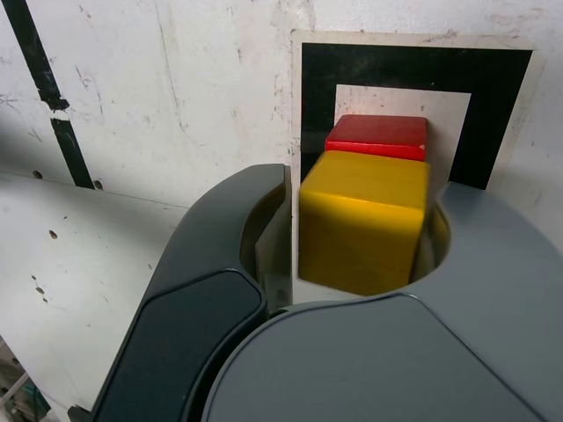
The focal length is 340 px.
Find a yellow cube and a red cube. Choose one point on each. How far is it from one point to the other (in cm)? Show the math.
Yellow cube: at (362, 201), depth ≈ 10.6 cm
Red cube: at (398, 136), depth ≈ 14.5 cm
Gap across the image ≈ 3.8 cm
Depth gap = 14.5 - 10.6 = 3.9 cm
Straight-line distance = sqrt(gap across the image^2 + depth gap^2) = sqrt(3.8^2 + 3.9^2) = 5.4 cm
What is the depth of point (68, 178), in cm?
27.8
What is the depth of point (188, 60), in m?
0.190
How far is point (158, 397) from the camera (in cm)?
5.6
